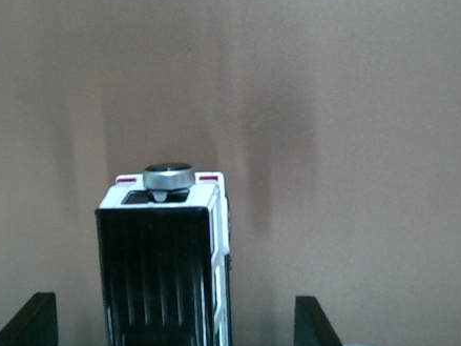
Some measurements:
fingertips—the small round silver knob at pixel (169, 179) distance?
5.6 centimetres.
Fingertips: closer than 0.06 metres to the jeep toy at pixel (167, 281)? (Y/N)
Y.
